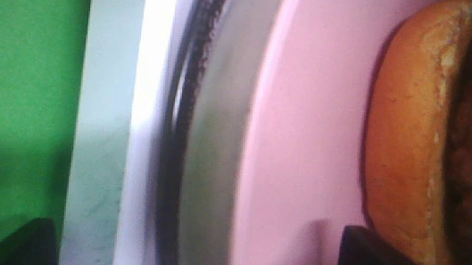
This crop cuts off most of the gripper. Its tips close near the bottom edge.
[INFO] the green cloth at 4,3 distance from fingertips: 0.090 m
